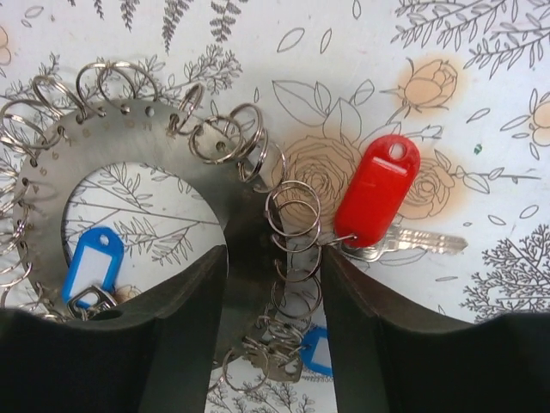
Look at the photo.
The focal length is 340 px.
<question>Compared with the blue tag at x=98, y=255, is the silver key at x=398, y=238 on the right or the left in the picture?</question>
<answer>Right.</answer>
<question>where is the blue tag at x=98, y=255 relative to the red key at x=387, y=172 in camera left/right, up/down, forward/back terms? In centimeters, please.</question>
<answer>13.3 cm left, 3.8 cm down, 3.5 cm forward.</answer>
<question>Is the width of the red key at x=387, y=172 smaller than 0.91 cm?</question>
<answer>No.</answer>
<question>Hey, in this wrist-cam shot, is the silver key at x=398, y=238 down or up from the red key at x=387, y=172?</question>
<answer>Down.</answer>
